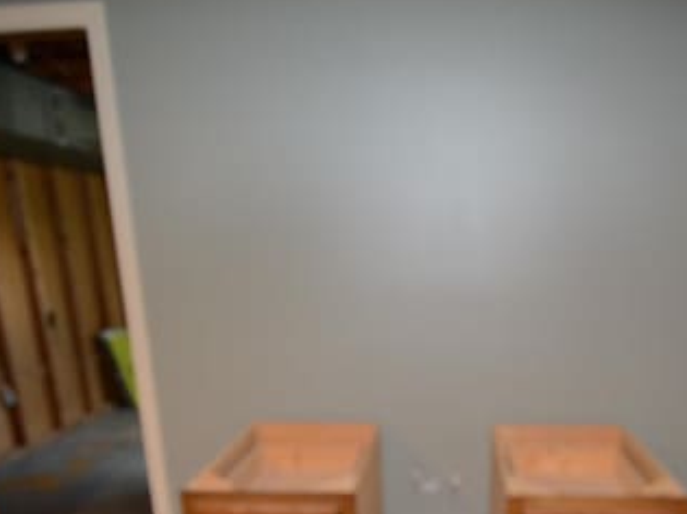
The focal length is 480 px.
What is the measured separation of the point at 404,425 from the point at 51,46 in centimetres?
220

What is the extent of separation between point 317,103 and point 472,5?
0.58 m

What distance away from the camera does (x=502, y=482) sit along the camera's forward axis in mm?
1295

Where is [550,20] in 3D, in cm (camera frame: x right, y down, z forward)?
(68, -73, 159)

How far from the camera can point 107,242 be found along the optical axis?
5248 mm

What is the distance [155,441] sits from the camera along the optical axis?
6.14 ft

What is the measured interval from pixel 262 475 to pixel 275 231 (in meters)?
0.90

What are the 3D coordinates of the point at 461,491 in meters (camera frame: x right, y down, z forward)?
(0.47, 0.92, 1.68)

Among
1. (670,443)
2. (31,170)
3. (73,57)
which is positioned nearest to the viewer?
(670,443)

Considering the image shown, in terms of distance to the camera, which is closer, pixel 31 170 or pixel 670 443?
pixel 670 443

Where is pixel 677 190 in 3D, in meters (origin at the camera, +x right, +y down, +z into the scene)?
(1.12, -0.21, 1.52)

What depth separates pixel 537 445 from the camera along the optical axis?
156cm

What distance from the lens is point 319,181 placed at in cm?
174

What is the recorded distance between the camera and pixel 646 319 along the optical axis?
5.09 feet

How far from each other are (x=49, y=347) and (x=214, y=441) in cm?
309

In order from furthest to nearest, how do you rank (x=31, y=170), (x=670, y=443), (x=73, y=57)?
(x=31, y=170), (x=73, y=57), (x=670, y=443)

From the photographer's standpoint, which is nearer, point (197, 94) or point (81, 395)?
point (197, 94)

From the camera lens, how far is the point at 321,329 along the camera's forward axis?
1757 mm

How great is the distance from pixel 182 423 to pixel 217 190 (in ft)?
2.97

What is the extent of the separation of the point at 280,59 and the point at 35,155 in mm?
3359

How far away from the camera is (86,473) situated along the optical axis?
3.32 meters

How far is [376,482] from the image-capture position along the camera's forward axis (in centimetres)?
162

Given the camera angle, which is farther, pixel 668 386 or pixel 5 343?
pixel 5 343
